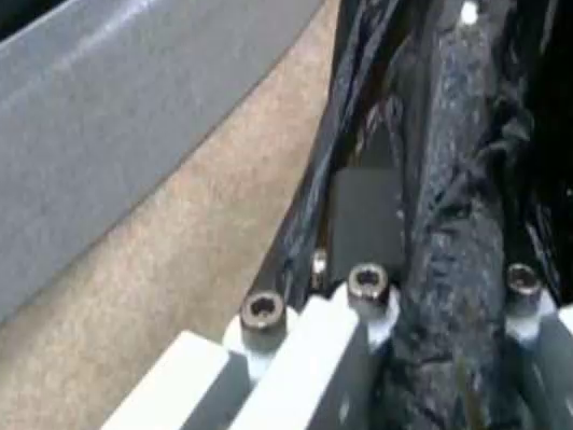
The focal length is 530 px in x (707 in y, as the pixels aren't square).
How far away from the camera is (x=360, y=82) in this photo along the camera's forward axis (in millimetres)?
145

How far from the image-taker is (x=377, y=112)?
13.7cm

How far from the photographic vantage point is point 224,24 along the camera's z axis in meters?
0.569

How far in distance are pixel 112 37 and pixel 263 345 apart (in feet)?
1.402

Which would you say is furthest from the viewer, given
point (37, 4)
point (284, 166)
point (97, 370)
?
point (284, 166)

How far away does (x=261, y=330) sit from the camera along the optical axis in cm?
9.4

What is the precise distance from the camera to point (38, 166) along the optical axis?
0.481m

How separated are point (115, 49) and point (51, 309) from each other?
0.672 feet

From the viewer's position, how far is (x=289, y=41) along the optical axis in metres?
0.686

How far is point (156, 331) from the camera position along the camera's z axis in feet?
1.758

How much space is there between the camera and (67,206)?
0.525 meters

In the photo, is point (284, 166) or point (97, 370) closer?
point (97, 370)

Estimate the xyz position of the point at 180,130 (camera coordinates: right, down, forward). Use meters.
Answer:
(-0.114, -0.071, 0.594)

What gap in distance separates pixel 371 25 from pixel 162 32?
397mm

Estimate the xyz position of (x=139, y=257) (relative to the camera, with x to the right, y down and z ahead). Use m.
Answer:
(-0.149, 0.031, 0.573)

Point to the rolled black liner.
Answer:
(448,202)

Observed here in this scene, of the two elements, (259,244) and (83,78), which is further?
(259,244)

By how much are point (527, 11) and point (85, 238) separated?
519mm
